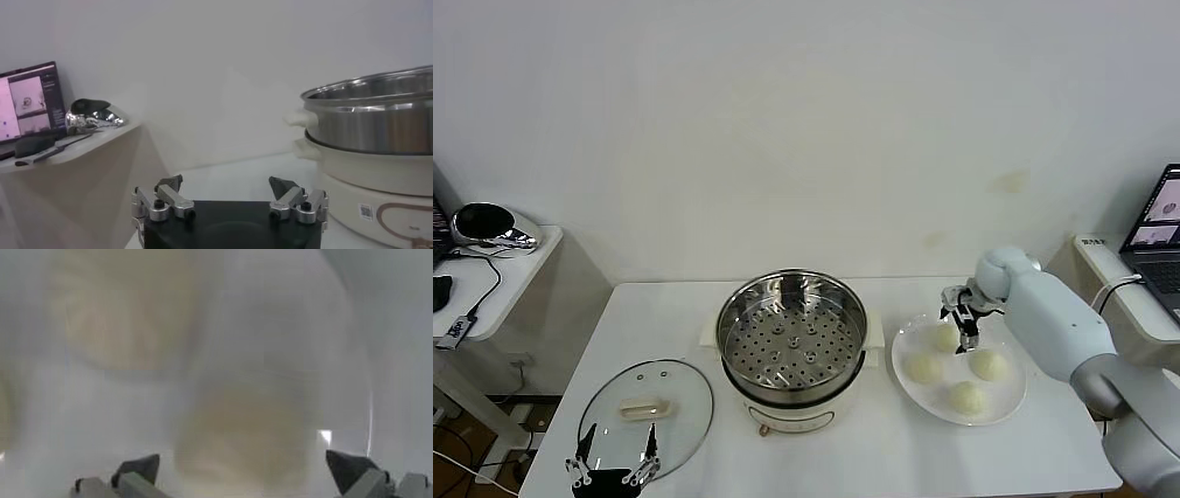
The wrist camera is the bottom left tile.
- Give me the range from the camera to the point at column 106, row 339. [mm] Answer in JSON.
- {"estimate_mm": 231}
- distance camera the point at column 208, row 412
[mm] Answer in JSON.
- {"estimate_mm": 248}
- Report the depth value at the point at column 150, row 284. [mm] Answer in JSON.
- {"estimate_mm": 231}
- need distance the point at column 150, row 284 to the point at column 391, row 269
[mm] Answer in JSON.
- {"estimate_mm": 160}
